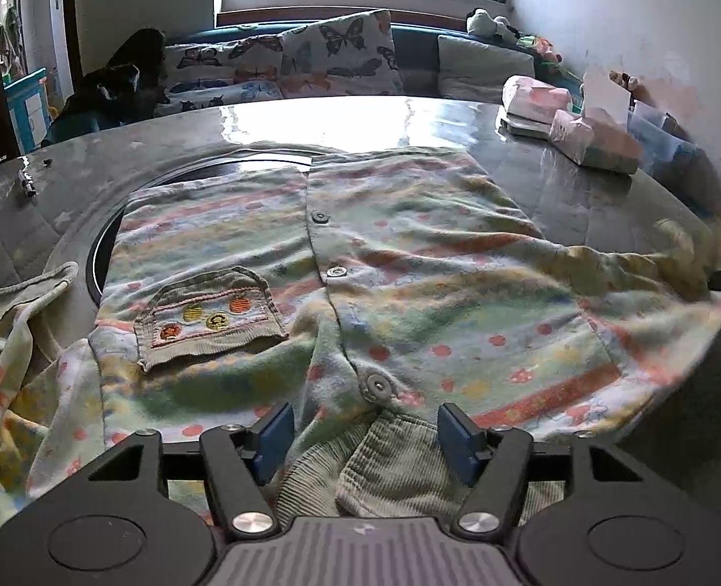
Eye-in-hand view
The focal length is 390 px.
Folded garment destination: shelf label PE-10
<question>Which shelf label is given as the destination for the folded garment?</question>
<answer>The folded garment should go to the shelf labelled PE-10.</answer>
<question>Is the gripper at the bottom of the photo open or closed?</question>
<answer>The gripper is open, with a gap between its two fingers.</answer>
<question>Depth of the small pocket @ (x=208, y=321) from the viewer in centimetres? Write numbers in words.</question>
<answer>Twenty-one centimetres.</answer>
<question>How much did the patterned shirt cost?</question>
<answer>Can't tell from a photo.</answer>
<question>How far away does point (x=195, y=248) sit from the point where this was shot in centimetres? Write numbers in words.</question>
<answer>Twenty-six centimetres.</answer>
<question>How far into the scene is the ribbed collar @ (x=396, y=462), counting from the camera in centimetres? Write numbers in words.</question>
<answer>Fifteen centimetres.</answer>
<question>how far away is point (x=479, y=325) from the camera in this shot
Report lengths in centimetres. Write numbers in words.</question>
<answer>Twenty-one centimetres.</answer>
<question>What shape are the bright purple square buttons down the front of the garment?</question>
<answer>They're round and greyish, not purple squares.</answer>
